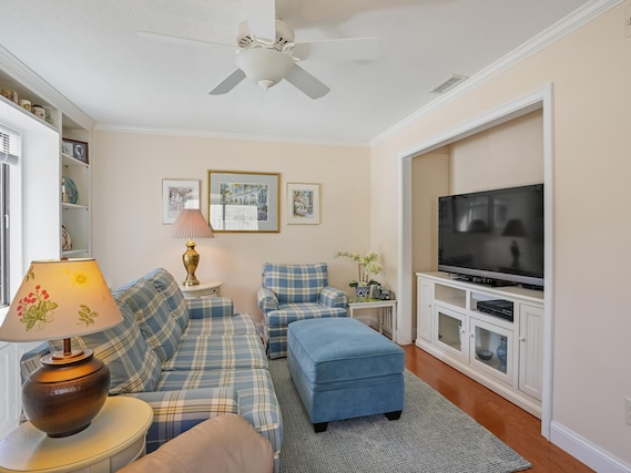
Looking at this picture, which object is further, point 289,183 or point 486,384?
point 289,183

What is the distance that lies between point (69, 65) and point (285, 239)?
8.63 ft

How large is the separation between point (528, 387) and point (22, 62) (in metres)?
4.27

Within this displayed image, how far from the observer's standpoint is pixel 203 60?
2.42m

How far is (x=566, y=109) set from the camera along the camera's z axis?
192 centimetres

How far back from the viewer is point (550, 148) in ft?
6.57

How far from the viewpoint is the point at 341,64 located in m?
2.44

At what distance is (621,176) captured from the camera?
1646 mm

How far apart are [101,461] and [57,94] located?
319cm

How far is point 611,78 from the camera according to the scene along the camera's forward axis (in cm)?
169

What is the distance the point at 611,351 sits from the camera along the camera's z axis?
1.70 metres

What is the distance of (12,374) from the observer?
231 centimetres

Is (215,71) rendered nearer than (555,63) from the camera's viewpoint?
No

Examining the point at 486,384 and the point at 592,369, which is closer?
the point at 592,369

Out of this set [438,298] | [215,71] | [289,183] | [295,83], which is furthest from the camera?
[289,183]

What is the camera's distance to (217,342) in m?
2.51

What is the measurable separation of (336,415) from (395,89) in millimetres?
2554

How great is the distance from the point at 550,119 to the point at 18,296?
272cm

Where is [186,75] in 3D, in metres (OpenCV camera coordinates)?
(-0.98, -1.24, 2.67)

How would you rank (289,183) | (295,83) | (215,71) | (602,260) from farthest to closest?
1. (289,183)
2. (215,71)
3. (295,83)
4. (602,260)

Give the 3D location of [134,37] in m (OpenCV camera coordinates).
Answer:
(-1.11, -1.24, 2.17)

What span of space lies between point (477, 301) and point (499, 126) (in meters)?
1.68

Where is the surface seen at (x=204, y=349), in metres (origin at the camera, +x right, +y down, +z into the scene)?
(-0.75, 0.77, 2.37)
